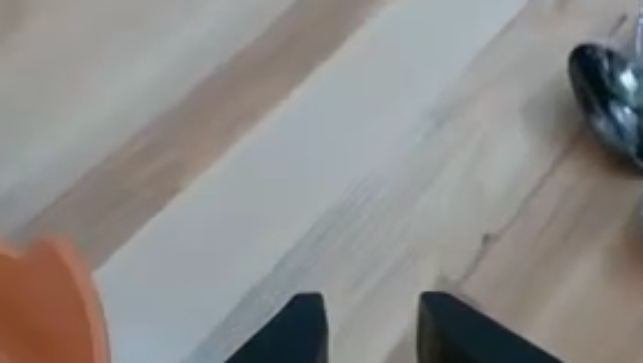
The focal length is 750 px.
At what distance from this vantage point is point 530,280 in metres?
0.287

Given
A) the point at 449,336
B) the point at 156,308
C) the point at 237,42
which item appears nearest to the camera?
the point at 449,336

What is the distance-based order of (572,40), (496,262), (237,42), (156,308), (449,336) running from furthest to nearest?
(572,40)
(237,42)
(496,262)
(156,308)
(449,336)

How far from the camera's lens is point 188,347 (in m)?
0.253

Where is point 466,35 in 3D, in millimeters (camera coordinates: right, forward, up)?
(63, 331, 64)

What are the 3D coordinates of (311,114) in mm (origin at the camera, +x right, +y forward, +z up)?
(-4, 300, 27)

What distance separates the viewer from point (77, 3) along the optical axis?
0.990 ft

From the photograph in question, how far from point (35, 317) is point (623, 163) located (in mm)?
239

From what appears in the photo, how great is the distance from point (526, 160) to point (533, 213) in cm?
2.3

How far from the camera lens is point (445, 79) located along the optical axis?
31.8 centimetres

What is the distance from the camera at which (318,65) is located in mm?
310

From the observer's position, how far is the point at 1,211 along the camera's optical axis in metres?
0.261

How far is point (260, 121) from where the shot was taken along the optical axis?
29.5 centimetres

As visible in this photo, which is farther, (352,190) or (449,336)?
(352,190)

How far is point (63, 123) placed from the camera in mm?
279

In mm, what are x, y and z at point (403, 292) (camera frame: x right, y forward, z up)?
(30, 276, -41)

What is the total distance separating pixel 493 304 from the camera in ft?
0.920

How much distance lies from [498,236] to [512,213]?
1.2cm

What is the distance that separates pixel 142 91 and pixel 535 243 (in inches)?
6.47

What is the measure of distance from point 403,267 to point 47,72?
0.155 meters

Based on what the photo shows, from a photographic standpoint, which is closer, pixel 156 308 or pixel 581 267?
pixel 156 308

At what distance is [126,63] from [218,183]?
0.205 feet

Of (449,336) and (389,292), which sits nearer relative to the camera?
(449,336)
